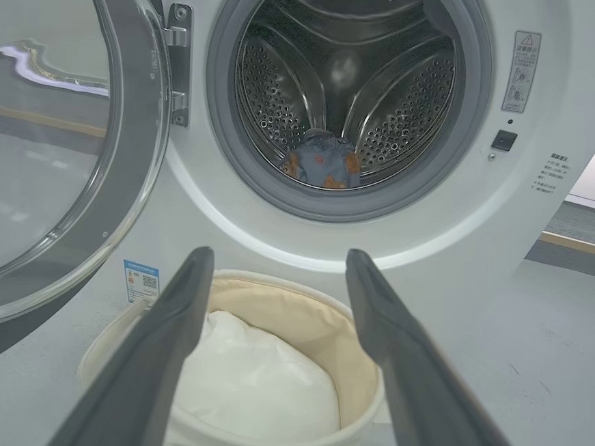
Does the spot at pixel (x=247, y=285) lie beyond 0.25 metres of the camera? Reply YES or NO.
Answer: YES.
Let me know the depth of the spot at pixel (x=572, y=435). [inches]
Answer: 25.1 inches.
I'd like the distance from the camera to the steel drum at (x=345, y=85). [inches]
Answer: Roughly 29.0 inches from the viewpoint.
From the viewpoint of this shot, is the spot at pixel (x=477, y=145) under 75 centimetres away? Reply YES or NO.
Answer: YES.
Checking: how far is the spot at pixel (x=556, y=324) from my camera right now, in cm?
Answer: Looks like 91.4 centimetres.
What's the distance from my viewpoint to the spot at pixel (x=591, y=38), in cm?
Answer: Roughly 32.1 centimetres from the viewpoint.
